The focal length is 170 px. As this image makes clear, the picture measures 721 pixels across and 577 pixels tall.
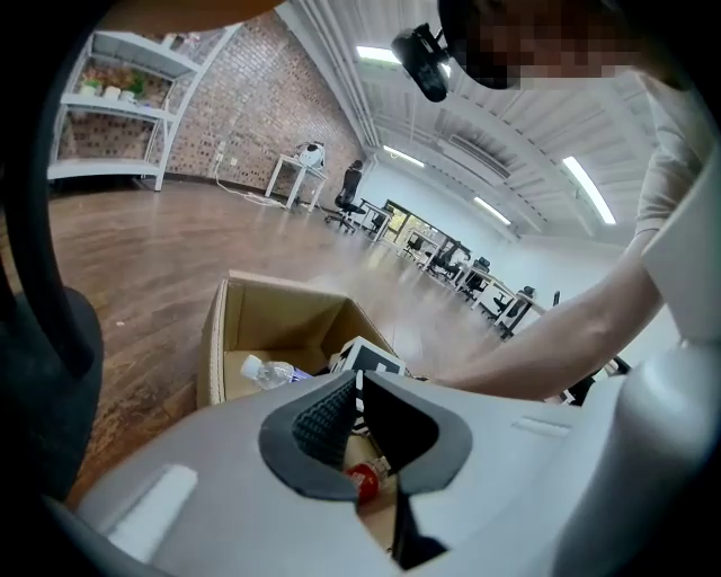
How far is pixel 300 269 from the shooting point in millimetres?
908

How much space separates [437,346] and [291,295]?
0.944 m

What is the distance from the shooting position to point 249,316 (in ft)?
1.036

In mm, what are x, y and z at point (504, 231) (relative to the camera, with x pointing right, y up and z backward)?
(4130, 1595, -3872)

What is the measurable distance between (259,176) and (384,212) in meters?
2.656

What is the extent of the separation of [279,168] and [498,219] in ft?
17.976

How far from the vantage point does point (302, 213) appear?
8.565ft

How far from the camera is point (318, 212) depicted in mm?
3703

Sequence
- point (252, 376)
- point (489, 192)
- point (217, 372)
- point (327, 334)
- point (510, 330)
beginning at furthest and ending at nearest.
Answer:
1. point (489, 192)
2. point (510, 330)
3. point (327, 334)
4. point (252, 376)
5. point (217, 372)

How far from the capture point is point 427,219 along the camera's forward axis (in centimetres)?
437.7

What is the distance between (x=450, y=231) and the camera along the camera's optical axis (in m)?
4.303

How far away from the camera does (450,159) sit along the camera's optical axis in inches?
121.78

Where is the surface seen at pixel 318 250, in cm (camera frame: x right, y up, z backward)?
(-34.1, 29.8, -134.6)

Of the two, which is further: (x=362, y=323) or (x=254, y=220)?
(x=254, y=220)

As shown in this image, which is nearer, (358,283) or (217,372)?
(217,372)

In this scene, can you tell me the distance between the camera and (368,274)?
4.853 ft

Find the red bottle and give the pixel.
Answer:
(363, 484)

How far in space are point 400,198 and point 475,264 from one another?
8.857 ft
